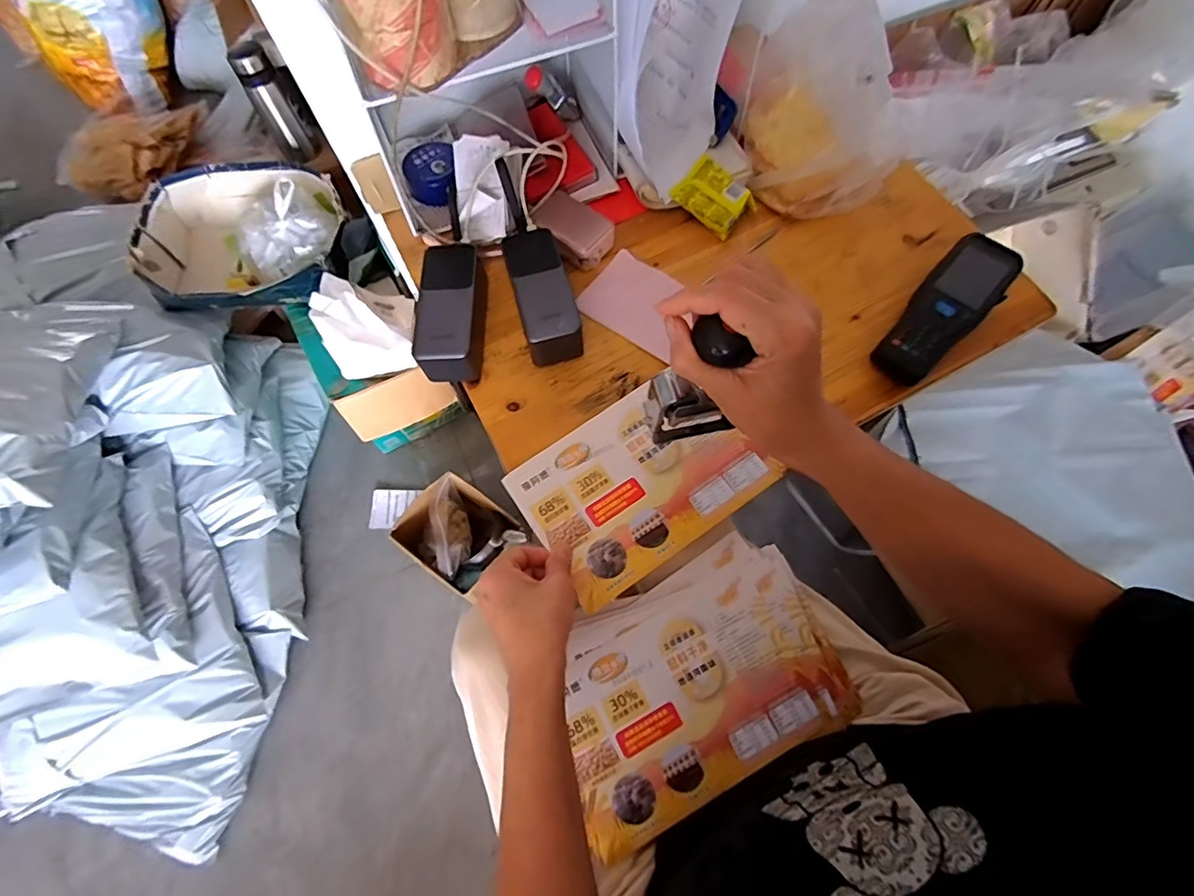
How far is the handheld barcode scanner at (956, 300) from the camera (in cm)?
52.0
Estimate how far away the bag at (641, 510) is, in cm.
47.1
